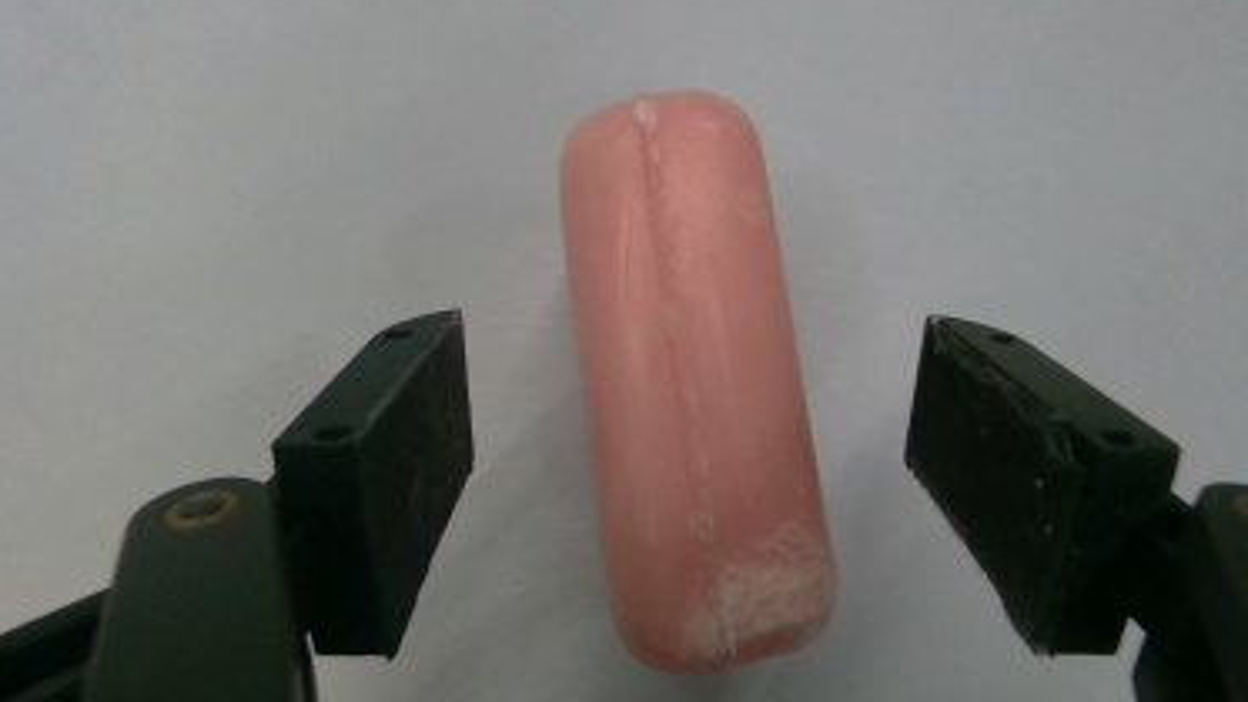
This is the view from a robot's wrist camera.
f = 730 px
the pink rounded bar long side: 7.7 centimeters
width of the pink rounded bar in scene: 2.9 centimeters
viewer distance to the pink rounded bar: 9.0 centimeters
